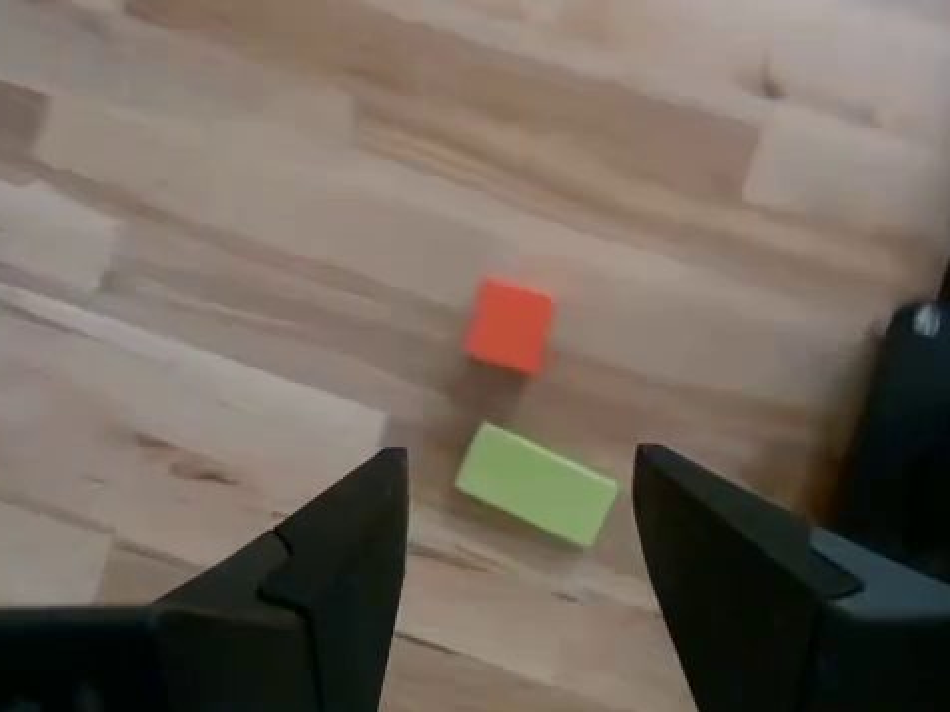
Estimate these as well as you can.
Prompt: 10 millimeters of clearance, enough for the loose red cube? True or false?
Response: false

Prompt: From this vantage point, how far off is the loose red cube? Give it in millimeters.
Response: 247 millimeters

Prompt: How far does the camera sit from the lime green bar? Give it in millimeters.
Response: 261 millimeters

